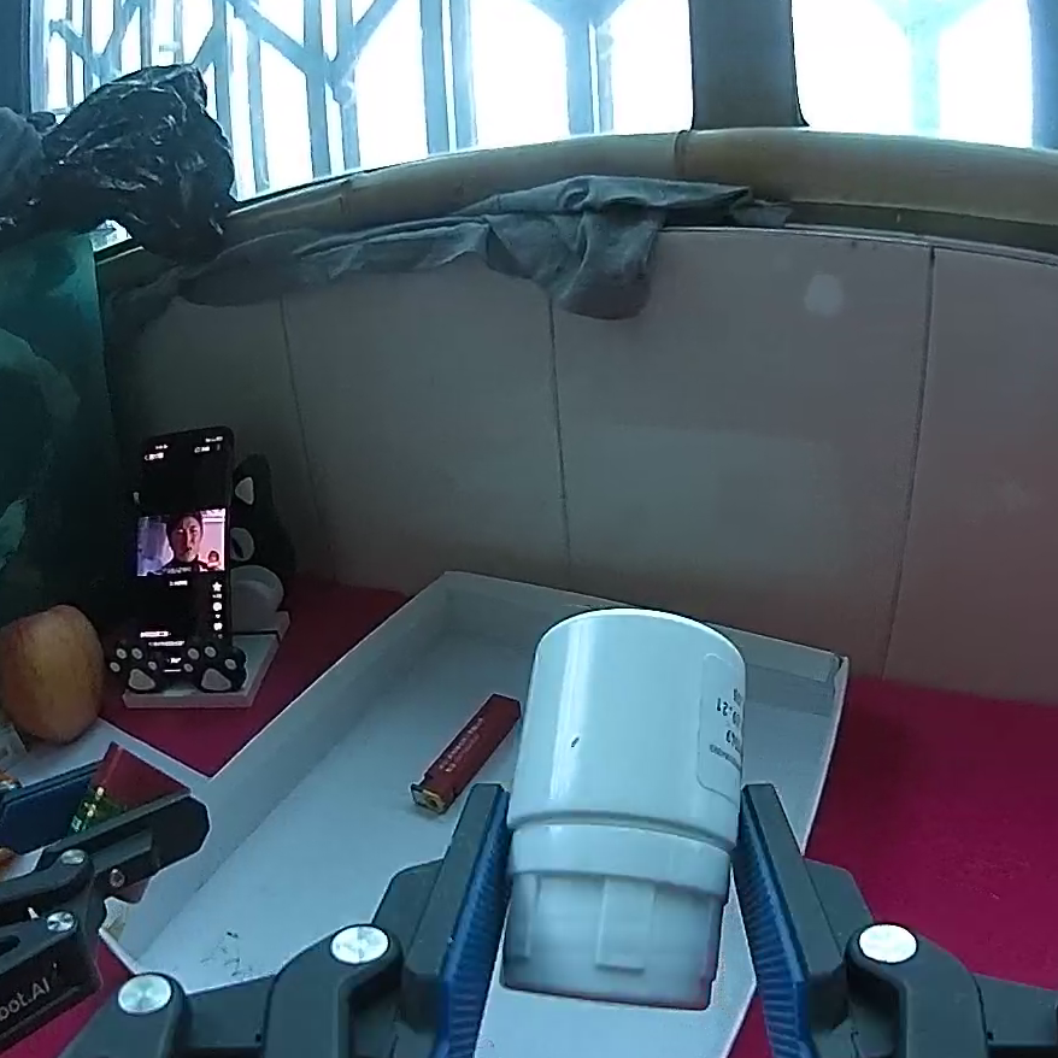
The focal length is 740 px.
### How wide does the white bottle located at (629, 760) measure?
roughly 3.4 centimeters

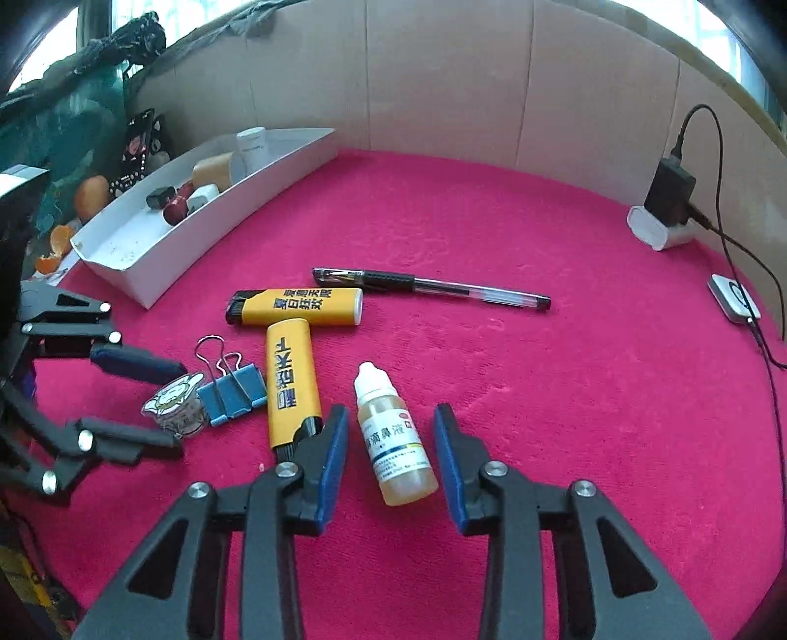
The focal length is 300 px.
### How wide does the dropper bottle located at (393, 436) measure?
roughly 1.9 centimeters

